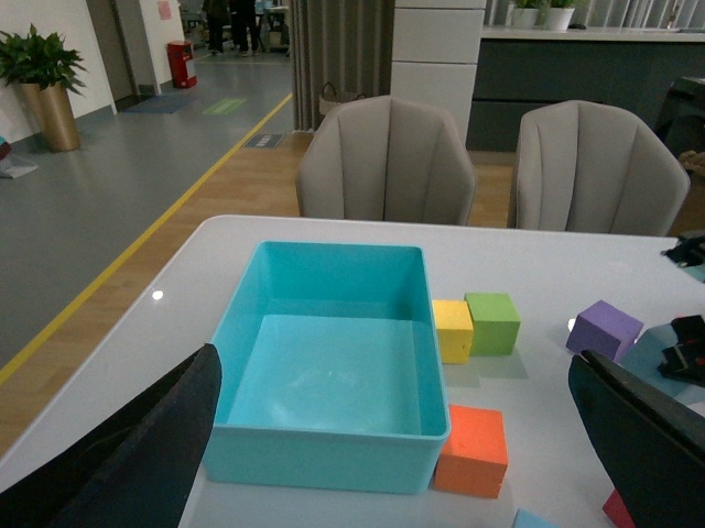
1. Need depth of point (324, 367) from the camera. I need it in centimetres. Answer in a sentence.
Looking through the camera, point (324, 367) is about 56.4 centimetres away.
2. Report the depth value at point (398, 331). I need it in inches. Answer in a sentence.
Measured from the camera, point (398, 331) is 24.7 inches away.
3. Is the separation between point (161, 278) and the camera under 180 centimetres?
Yes.
